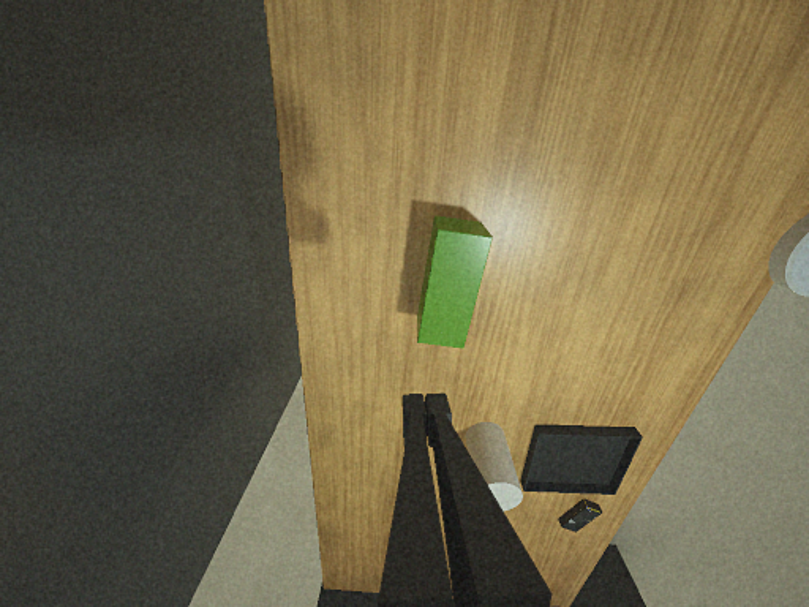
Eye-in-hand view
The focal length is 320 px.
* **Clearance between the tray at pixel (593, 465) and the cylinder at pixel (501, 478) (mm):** 38 mm
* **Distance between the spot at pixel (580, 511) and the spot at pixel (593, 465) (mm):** 93 mm
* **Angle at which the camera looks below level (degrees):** 63°
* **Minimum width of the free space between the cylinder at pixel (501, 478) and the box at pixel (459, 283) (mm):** 165 mm
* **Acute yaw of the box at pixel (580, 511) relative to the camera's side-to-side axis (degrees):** 63°
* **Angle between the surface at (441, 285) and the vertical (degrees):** 90°
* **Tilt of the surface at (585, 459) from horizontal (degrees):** 0°
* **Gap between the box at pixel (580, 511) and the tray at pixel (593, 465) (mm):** 35 mm
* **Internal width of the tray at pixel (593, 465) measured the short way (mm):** 115 mm
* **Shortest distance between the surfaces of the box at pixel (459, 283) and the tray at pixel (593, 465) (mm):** 198 mm
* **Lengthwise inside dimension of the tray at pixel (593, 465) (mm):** 129 mm
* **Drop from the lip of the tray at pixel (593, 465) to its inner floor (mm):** 14 mm
